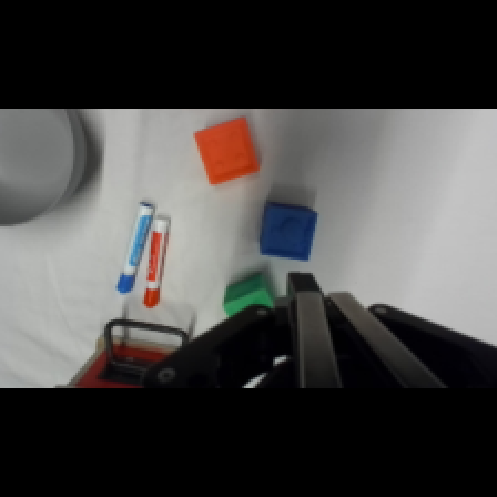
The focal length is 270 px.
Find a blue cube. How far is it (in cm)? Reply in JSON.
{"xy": [289, 231], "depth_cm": 28.4}
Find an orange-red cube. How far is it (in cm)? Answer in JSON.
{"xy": [227, 151], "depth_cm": 27.1}
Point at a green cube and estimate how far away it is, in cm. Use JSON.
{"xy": [256, 291], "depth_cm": 30.5}
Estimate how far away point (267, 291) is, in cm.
30.8
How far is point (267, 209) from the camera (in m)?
0.287
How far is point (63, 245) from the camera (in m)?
0.349
